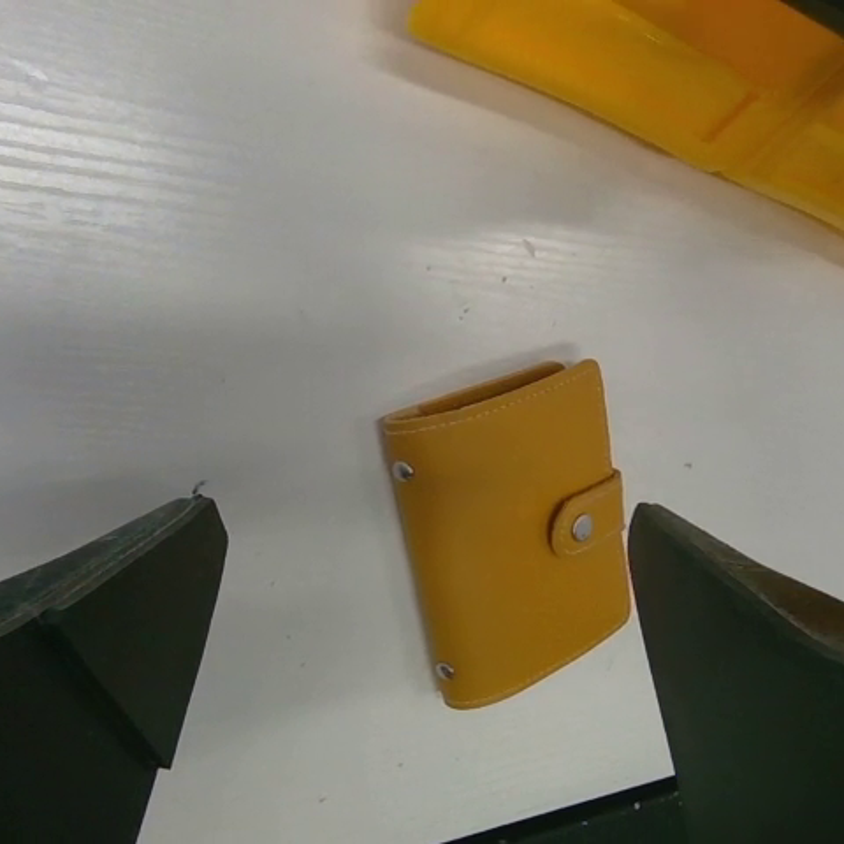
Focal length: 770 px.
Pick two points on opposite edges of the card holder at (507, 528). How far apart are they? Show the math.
Physical size: about 10.6 cm
Opposite edges: (485, 381), (551, 675)
Size in the image = sqrt((551 - 485)^2 + (675 - 381)^2) = 301 px
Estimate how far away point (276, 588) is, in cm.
22.8
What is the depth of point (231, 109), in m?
0.197
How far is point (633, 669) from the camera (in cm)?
31.7
